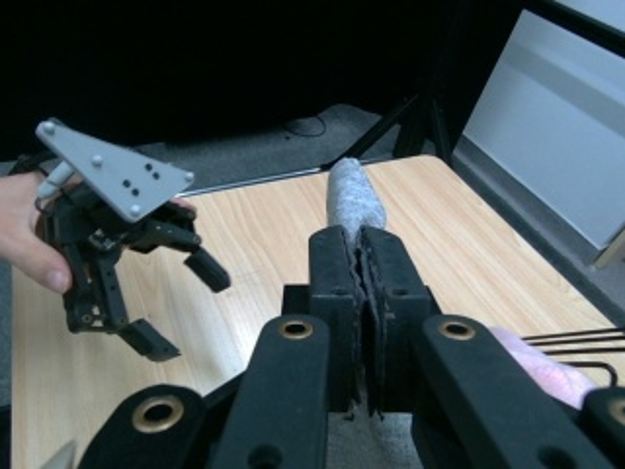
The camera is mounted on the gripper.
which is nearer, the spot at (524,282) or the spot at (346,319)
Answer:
spot at (346,319)
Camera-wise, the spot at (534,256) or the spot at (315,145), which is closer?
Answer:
spot at (534,256)
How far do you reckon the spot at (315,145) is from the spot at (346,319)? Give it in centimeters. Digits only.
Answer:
171.5
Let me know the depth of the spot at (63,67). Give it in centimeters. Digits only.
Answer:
124.6
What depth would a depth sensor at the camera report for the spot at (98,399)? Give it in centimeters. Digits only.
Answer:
35.7
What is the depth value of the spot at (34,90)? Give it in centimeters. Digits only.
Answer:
126.0
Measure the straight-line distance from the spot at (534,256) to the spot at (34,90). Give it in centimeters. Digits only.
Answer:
140.1
